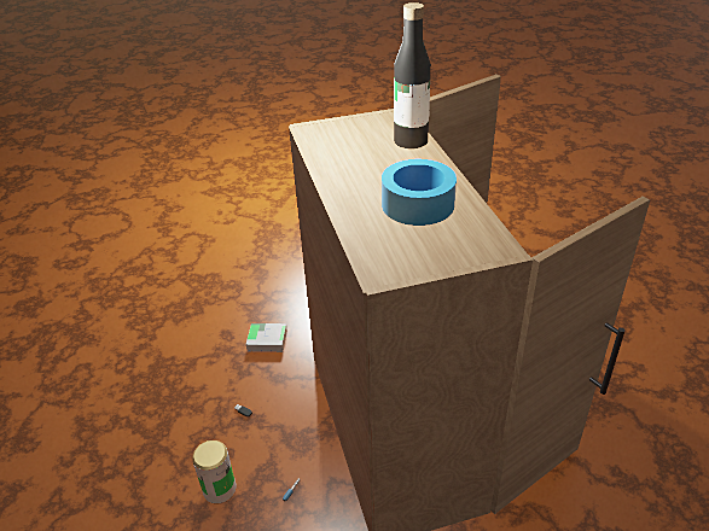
Operator: how much behind the can at <214, 471> is the box at <266, 337>
Options: 39 cm | 18 cm | 84 cm
Robot: 39 cm
Operator: Under 580 cm from the camera, point <135, 108>?
Options: Yes | No
Robot: Yes
Operator: Is the bottle at <412, 83> nearer to the camera than point <505, 287>, or the other way round?
Options: point <505, 287> | the bottle at <412, 83>
Robot: point <505, 287>
